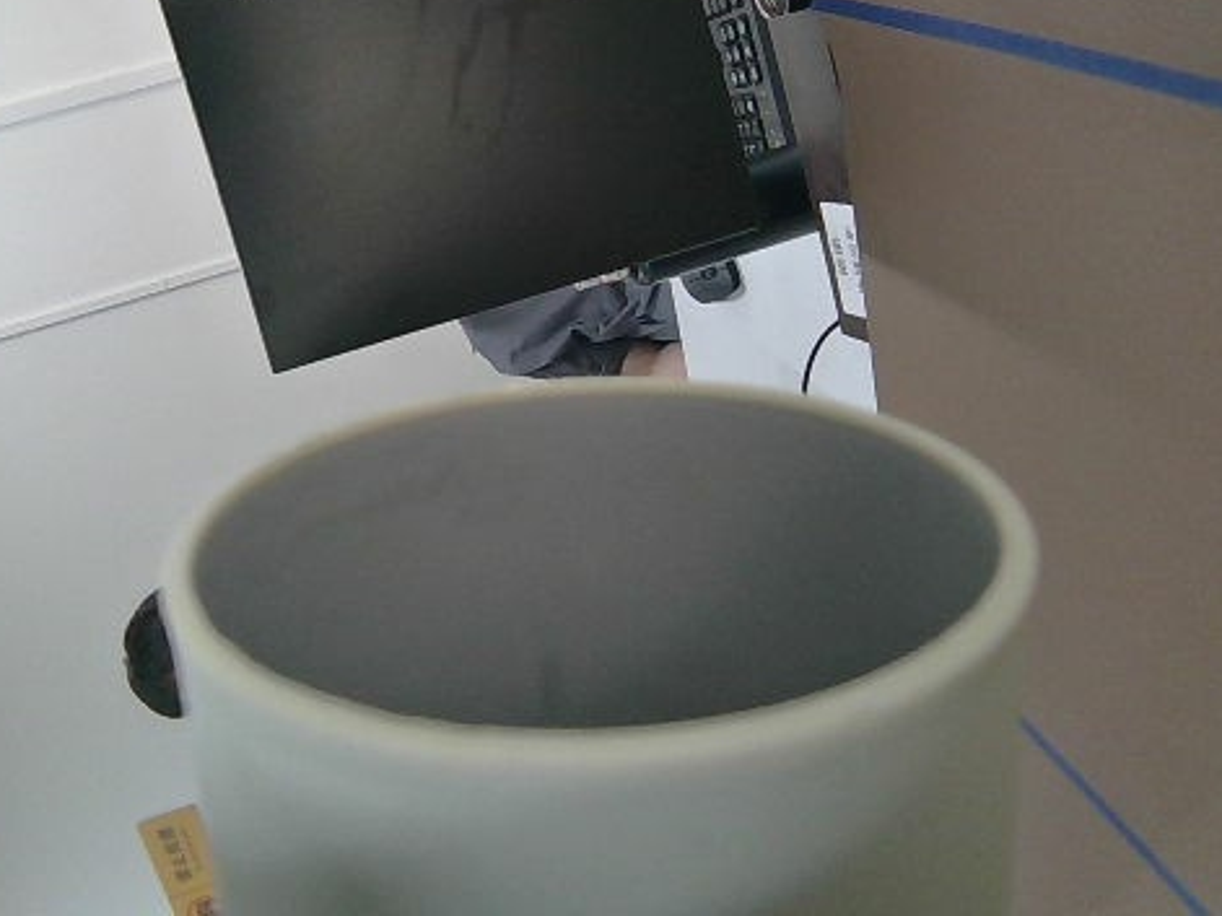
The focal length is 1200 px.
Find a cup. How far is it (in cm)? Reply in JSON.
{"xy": [603, 644], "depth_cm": 15.3}
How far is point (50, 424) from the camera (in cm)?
258.4
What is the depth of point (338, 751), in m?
0.09
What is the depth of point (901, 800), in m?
0.09
